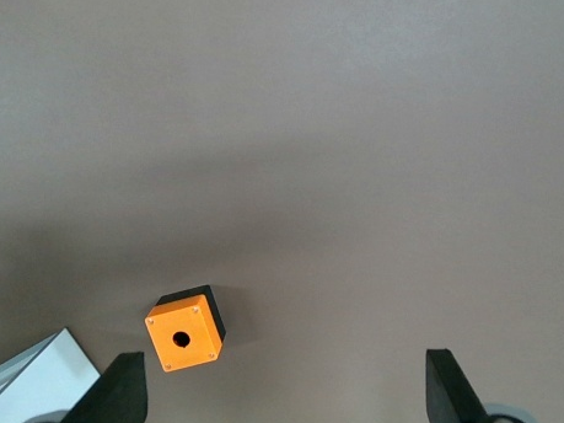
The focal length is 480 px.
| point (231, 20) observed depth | 0.56 m |
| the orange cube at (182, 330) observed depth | 0.61 m |
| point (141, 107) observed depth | 0.60 m |
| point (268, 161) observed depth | 0.61 m |
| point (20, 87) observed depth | 0.61 m |
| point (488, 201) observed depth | 0.60 m |
